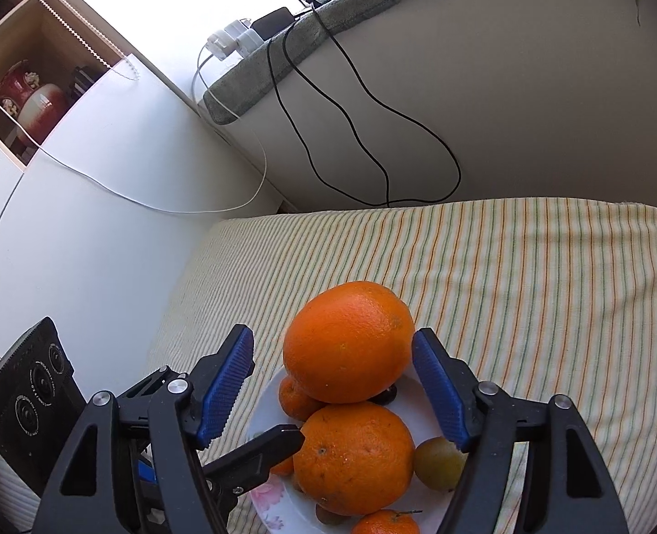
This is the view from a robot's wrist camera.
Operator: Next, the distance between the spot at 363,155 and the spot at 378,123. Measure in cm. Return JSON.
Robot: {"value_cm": 6.8}
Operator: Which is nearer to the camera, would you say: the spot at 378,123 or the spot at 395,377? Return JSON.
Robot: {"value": "spot at 395,377"}
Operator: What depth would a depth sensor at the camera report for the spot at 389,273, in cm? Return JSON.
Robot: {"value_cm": 23.5}
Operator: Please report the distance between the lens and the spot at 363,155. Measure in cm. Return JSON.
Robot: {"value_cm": 40.5}
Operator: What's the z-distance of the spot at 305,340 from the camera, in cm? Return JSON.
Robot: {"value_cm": 13.0}
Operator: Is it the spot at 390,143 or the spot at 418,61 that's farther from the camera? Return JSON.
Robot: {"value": "spot at 390,143"}
